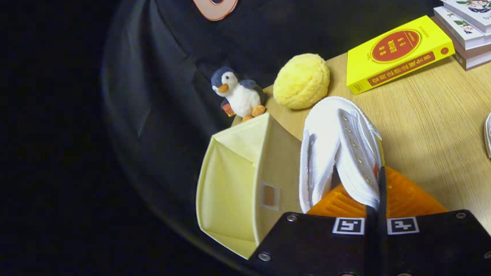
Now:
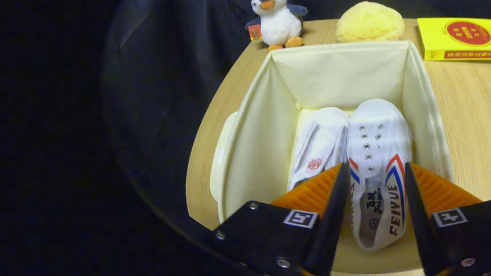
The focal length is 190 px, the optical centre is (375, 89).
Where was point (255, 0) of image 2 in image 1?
[213, 87]
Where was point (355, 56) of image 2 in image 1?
[246, 128]
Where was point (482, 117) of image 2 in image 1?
[415, 143]
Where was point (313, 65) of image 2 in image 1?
[235, 138]
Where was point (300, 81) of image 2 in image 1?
[239, 149]
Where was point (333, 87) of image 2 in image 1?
[258, 149]
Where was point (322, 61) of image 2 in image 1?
[235, 134]
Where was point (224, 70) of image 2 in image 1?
hidden
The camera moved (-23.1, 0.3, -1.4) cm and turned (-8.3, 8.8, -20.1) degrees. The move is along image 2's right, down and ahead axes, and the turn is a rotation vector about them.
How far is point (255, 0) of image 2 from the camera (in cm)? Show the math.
In image 1: (213, 87)
Lens distortion: too large to triangulate
Depth ≈ 36.4 cm
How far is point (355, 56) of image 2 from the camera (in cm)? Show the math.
In image 1: (246, 128)
Lens distortion: too large to triangulate
Depth ≈ 23.6 cm
